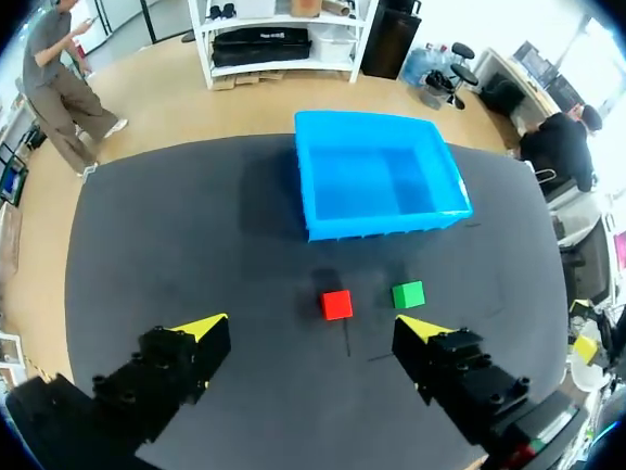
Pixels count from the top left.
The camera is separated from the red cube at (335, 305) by 24 centimeters.
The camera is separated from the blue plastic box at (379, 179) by 33 centimeters.
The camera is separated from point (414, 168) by 35 centimeters.
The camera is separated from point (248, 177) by 32 centimeters.
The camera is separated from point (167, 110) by 127 centimeters.
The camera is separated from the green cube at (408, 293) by 25 centimeters.
